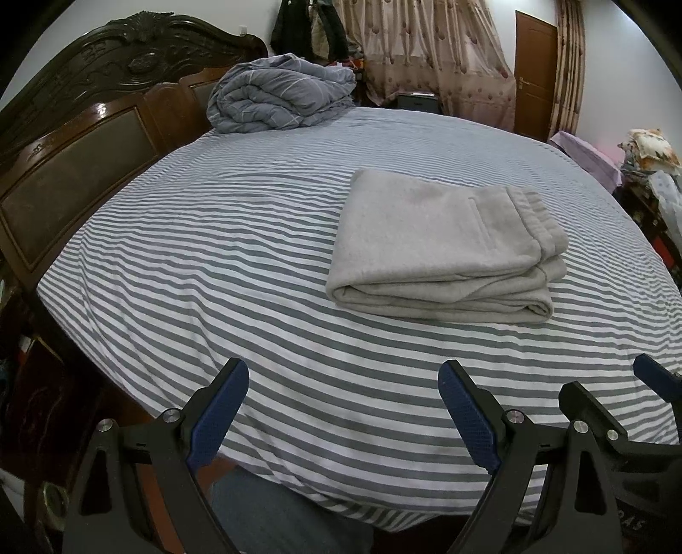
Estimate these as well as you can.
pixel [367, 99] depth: 272 cm
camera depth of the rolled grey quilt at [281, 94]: 77 cm
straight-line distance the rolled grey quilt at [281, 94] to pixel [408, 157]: 59 cm
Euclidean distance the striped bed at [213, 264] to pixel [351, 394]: 25 cm
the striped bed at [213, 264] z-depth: 34 cm
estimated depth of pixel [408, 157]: 59 cm
